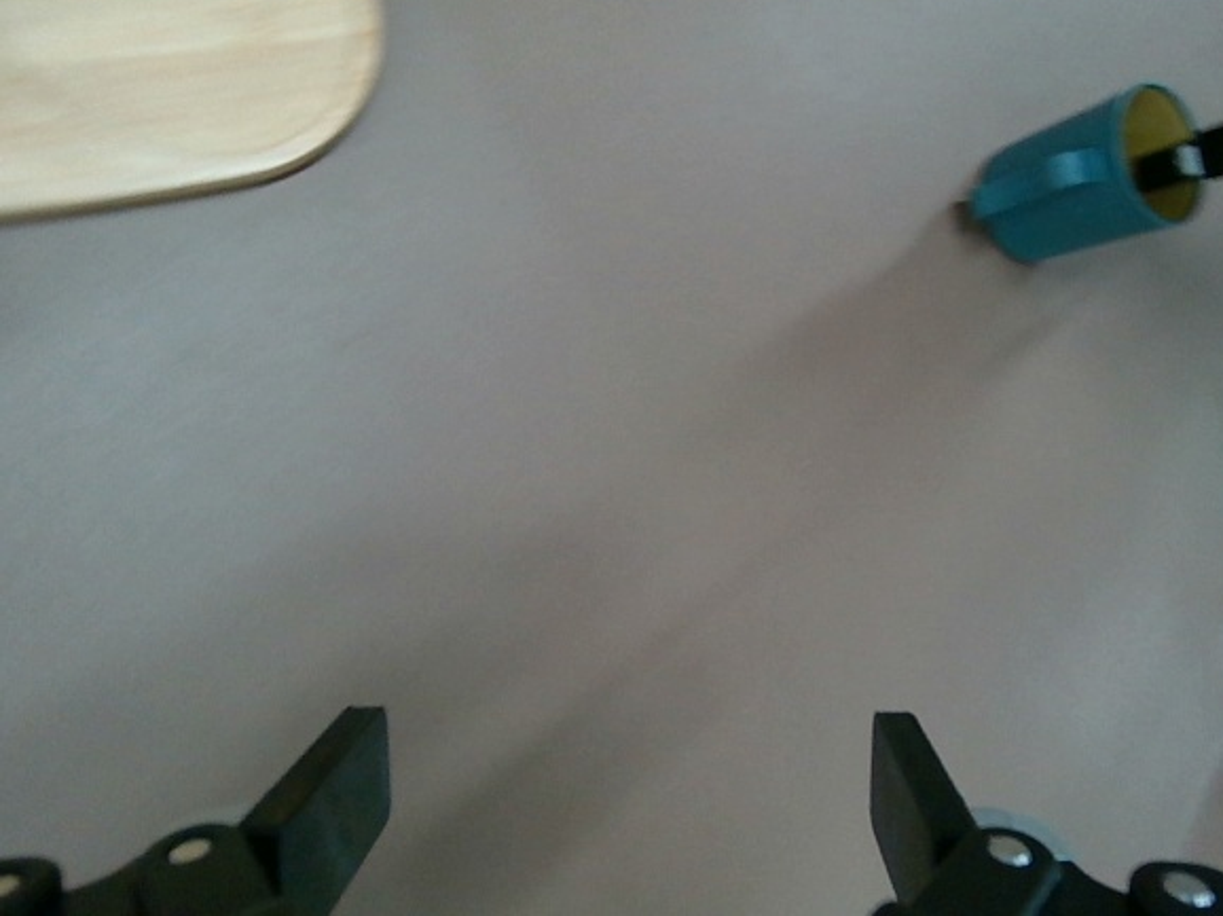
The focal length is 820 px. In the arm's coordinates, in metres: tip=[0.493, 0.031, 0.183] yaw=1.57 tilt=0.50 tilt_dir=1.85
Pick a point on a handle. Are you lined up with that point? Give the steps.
Handle: at (1069, 170)
Going straight down, the gripper lands at: (441, 594)
Gap right in the image ≈ 0.308 m
Gap up in the image ≈ 0.198 m
Image right, in the arm's axes = (cos(yaw), sin(yaw)) = (cos(1.57), sin(1.57)) = (0.001, 1.000)
Image up, in the arm's axes = (-sin(yaw), cos(yaw)) = (-1.000, 0.001)
Move = gap right × image right + gap up × image up = 0.308 × (0.001, 1.000) + 0.198 × (-1.000, 0.001) = (-0.198, 0.308) m
New position = tip + move = (0.493, 0.031) + (-0.198, 0.308) = (0.295, 0.339) m
Distance to move = √((-0.198)² + 0.308²) = 0.366 m
Lined up (within 0.02 m)? 0.366 ≥ 0.02, so no
